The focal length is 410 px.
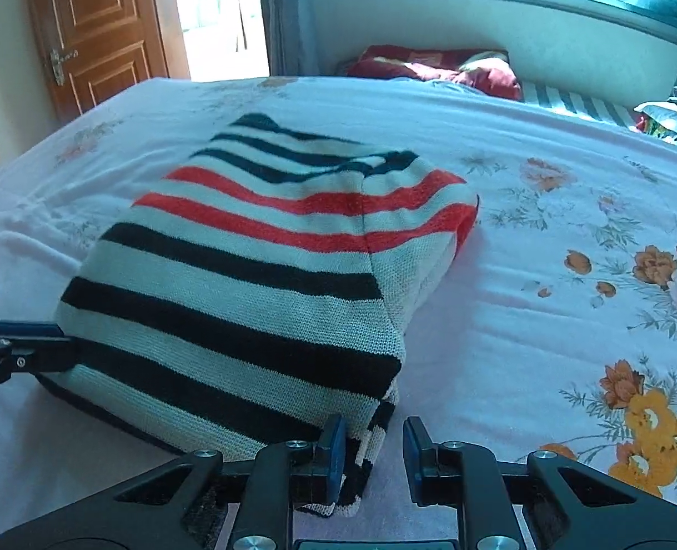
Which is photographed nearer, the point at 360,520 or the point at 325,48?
the point at 360,520

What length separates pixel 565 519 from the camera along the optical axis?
54mm

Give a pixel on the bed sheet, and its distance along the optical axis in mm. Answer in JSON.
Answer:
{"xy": [572, 332], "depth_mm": 219}

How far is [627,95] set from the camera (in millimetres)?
1435

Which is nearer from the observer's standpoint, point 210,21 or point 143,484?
point 143,484

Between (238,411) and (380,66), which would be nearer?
(238,411)

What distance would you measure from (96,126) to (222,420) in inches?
24.18

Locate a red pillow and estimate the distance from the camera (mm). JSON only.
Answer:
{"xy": [433, 68], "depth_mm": 1436}

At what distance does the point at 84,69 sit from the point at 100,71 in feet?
0.357

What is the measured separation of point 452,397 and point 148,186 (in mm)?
362

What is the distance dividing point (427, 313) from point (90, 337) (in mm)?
194

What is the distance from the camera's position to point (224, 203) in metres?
0.272

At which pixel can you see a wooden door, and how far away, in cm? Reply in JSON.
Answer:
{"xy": [100, 32], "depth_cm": 170.2}

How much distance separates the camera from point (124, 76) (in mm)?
1962

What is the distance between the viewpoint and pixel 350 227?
242 millimetres

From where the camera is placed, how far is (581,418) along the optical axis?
175 millimetres

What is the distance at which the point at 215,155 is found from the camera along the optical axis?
1.069ft

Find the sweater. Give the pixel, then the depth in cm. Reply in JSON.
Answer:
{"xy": [244, 288], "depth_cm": 20.8}

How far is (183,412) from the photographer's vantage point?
6.57 inches

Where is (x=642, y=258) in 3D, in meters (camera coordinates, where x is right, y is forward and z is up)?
(0.239, 0.265, 0.021)

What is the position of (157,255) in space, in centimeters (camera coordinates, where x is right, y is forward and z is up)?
(-10.8, 23.1, 1.4)
